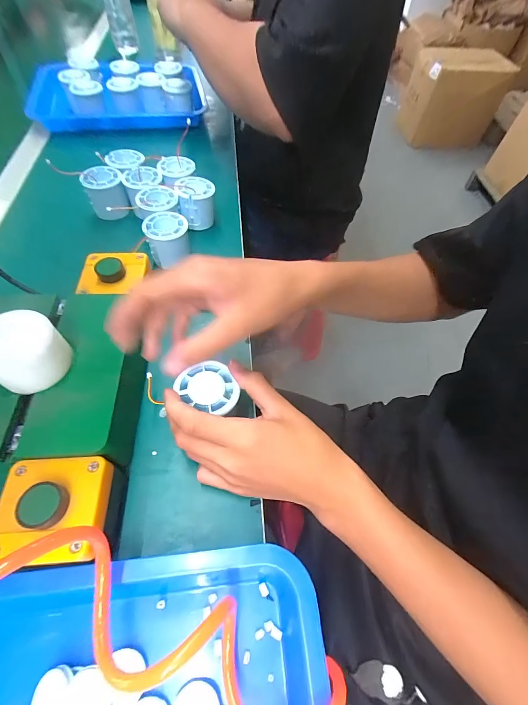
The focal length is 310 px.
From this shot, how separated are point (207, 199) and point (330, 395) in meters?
0.379

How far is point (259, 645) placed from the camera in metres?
0.225

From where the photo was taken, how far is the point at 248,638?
0.227 m

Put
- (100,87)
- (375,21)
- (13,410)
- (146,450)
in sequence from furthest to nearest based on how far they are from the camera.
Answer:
(100,87) → (375,21) → (146,450) → (13,410)

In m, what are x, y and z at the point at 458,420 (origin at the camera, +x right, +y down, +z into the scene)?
(0.206, 0.072, 0.331)

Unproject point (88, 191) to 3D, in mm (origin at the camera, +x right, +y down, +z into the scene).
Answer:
(-248, -227, 443)

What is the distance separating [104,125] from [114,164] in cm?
22.9

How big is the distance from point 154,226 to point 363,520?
38.8cm

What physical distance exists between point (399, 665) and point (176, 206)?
60.1 cm

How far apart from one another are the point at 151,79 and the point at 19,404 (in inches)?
27.84

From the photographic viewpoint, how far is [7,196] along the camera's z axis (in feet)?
2.105

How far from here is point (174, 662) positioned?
161mm

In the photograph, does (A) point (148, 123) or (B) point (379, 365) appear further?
(A) point (148, 123)

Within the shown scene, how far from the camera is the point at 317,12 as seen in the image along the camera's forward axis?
0.361m

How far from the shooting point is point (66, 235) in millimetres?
581

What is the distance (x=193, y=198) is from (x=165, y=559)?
41.4 cm

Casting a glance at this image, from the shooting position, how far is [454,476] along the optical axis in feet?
1.082

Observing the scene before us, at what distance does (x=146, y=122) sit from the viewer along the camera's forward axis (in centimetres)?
60.4

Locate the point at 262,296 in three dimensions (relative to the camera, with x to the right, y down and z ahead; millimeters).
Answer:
(-1, -42, 237)

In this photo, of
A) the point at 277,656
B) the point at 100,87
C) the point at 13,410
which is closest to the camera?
the point at 277,656

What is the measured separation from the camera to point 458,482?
0.321m

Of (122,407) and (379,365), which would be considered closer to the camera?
(122,407)

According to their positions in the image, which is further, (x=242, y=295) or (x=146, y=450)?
(x=146, y=450)
